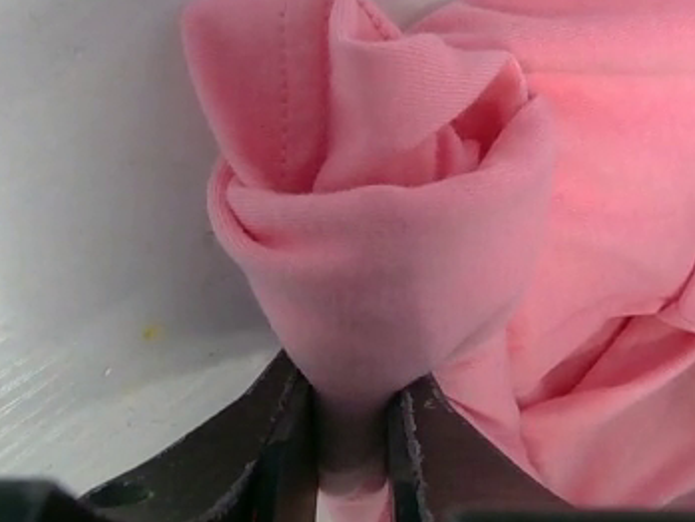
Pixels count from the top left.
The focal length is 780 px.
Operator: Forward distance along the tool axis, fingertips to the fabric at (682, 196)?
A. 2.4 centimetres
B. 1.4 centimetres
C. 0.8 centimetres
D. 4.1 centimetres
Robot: D
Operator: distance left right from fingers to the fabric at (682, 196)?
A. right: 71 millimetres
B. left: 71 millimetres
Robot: A
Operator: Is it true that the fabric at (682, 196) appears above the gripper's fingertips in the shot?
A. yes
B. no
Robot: A
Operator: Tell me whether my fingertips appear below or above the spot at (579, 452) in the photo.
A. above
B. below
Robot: A
